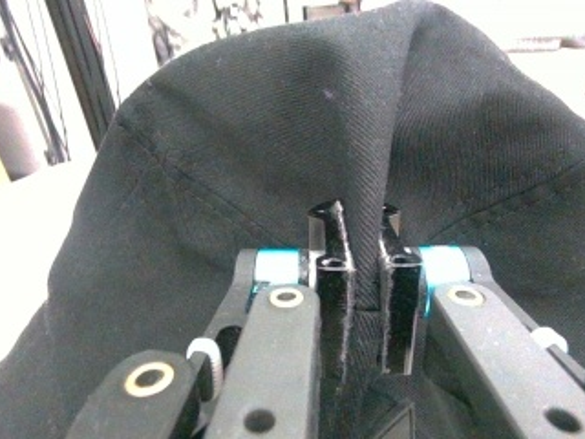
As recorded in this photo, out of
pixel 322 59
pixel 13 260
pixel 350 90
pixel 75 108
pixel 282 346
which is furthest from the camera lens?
pixel 75 108

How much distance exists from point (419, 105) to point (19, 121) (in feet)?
7.453

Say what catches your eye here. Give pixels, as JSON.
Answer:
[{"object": "cloth", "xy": [287, 138]}]

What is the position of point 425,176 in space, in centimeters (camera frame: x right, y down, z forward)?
(4.4, -1.4, 13.1)

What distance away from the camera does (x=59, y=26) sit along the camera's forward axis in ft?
4.096

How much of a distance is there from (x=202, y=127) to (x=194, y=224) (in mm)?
36

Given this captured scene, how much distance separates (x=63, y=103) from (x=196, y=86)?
1.430m

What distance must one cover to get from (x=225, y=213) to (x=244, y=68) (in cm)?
5.1

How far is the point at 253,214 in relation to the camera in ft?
0.439

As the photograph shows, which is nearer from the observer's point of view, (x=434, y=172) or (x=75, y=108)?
(x=434, y=172)

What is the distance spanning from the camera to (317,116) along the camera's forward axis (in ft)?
0.413

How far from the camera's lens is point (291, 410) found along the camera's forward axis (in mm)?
50

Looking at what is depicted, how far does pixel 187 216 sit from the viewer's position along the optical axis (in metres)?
0.141

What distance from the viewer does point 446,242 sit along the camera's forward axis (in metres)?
0.132

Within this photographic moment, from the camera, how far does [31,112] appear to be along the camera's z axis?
189.1cm

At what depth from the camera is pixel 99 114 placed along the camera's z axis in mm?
1377

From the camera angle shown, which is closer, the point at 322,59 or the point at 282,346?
the point at 282,346

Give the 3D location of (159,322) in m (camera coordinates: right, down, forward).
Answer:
(-0.046, 0.036, 0.139)
